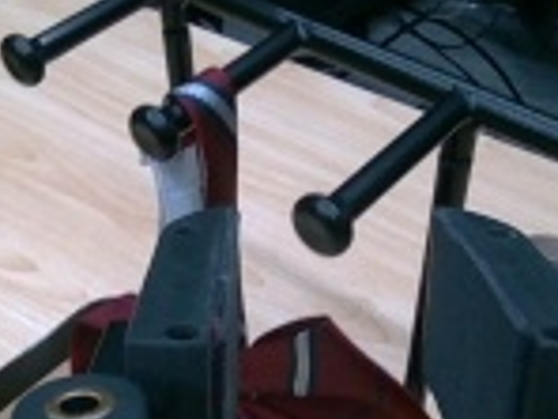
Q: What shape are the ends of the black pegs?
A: The ends of the black pegs are rounded, like wide round knobs.
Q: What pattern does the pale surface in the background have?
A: The pale surface has a light wood-grain pattern.
Q: Estimate depth: the surface at x=518, y=318. Give it in centimeters. Return JSON.
A: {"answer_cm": 7.8}
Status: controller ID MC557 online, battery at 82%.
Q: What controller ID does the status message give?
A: The status message gives the controller ID as MC557.
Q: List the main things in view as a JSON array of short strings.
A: ["black rack with pegs", "dark red fabric with a strap", "gripper jaws", "wood-grain surface", "dark cables"]
